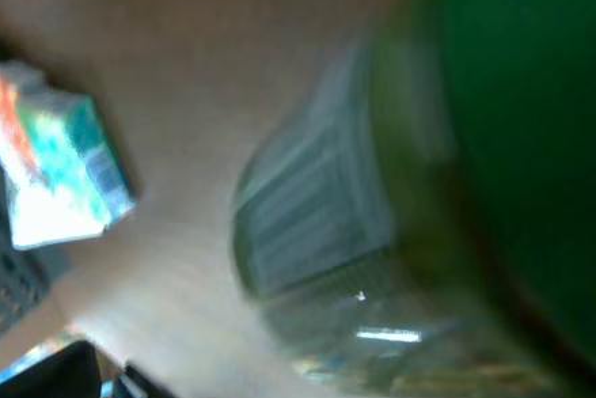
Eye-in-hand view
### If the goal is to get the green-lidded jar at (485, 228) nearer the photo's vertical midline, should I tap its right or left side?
right

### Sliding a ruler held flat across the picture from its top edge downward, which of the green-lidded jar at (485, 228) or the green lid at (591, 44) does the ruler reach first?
the green lid

